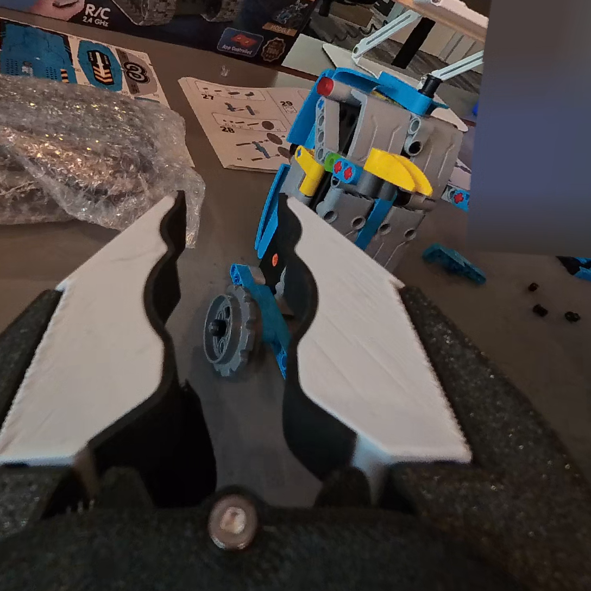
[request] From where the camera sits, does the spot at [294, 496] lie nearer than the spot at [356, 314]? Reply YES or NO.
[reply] NO.
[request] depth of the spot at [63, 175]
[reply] About 17.9 centimetres.
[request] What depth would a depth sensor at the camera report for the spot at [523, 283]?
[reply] About 41.7 centimetres.
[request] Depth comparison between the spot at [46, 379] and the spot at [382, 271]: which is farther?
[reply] The spot at [382, 271].
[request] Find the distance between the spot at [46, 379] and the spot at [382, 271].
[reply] About 7.1 centimetres.
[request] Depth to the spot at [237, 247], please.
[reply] About 26.3 centimetres.
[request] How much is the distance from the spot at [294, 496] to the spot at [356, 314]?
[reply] About 12.5 centimetres.
